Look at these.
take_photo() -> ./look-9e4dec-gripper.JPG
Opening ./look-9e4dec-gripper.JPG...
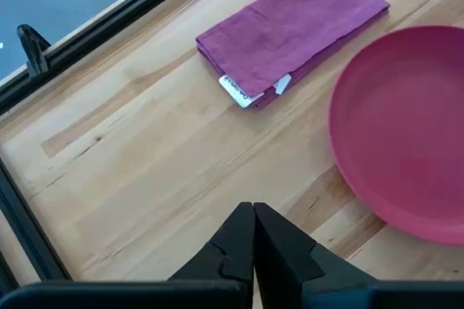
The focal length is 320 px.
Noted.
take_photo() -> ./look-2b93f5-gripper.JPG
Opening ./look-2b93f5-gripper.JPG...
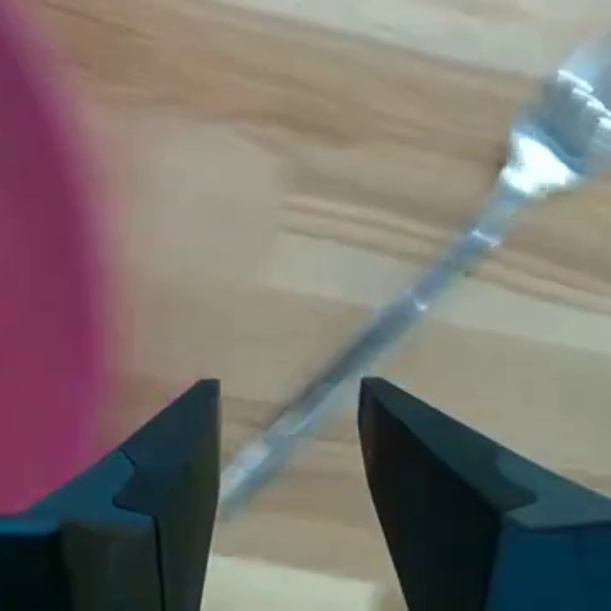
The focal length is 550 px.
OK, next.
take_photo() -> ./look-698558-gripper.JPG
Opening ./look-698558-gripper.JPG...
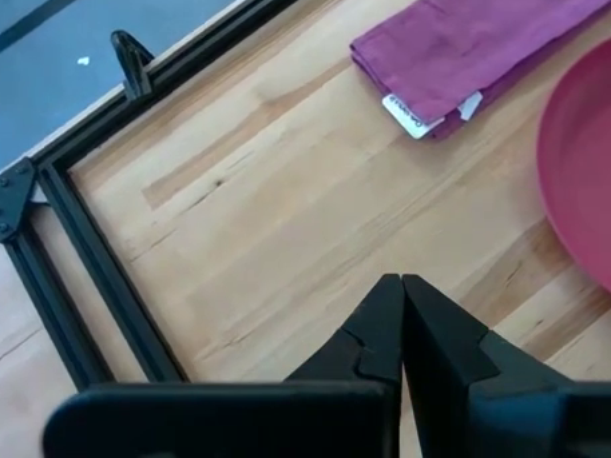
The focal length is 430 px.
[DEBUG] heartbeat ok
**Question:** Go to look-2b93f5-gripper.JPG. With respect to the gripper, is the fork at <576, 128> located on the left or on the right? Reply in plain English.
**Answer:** It's right for the fork at <576, 128>.

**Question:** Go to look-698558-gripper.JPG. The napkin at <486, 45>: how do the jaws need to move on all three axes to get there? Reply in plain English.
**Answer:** That's 9.7 centimetres right, 7.3 centimetres up and 33.3 centimetres forward.

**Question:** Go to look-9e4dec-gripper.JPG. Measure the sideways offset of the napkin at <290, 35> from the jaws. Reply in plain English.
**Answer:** That's 6.8 centimetres right.

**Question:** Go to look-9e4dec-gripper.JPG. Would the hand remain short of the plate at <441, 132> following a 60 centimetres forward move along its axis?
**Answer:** Nope

